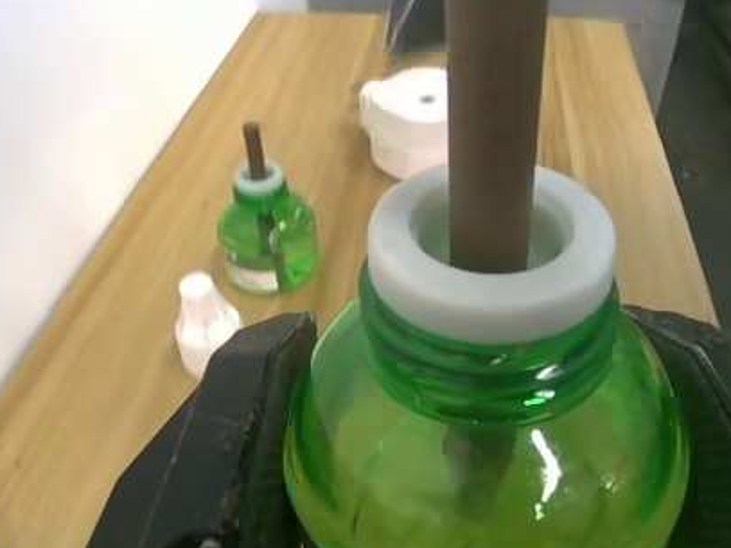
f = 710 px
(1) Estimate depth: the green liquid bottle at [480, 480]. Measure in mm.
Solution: around 65 mm
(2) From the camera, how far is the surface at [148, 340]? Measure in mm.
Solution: around 312 mm
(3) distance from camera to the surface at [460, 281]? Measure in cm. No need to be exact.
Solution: around 6 cm
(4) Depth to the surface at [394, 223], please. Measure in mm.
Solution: around 68 mm
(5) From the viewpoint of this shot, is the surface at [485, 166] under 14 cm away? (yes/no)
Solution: yes
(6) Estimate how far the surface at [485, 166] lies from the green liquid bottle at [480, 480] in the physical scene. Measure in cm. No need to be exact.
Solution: around 3 cm
